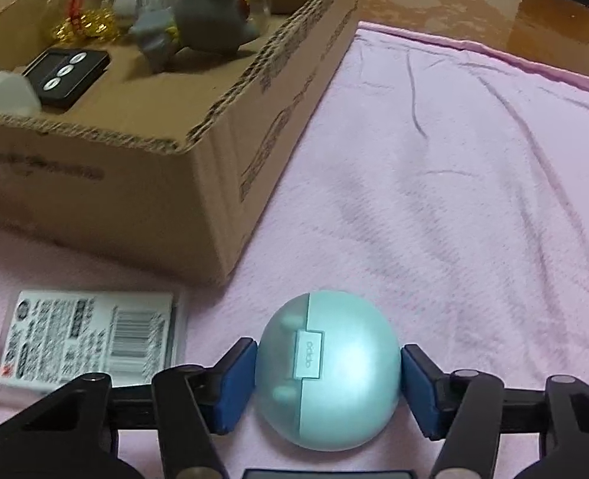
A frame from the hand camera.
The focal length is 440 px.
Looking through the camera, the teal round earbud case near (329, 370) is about 11.7 centimetres away.
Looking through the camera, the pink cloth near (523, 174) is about 21.8 centimetres away.
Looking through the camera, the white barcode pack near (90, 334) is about 16.0 centimetres away.
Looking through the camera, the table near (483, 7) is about 37.4 centimetres away.
